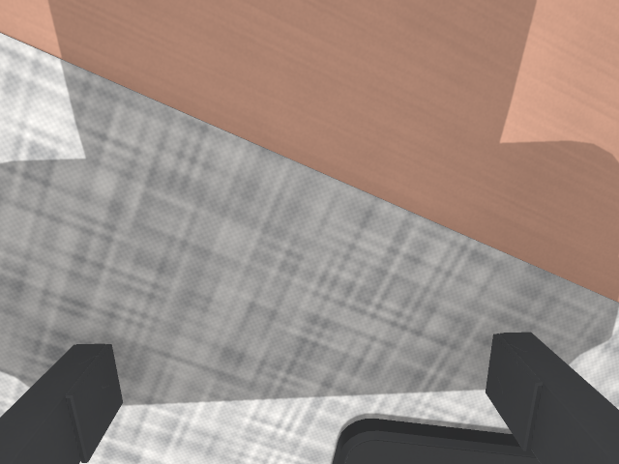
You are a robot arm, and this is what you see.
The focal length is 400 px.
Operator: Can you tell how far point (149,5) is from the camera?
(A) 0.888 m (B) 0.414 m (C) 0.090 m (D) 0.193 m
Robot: C
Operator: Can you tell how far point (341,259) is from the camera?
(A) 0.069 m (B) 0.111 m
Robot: B
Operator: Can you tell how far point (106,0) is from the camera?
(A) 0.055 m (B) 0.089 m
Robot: B
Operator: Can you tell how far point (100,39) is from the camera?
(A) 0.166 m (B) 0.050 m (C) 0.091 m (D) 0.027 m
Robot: C
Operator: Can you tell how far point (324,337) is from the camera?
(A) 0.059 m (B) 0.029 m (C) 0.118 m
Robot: C
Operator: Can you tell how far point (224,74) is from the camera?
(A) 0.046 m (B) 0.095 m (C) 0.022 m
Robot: B
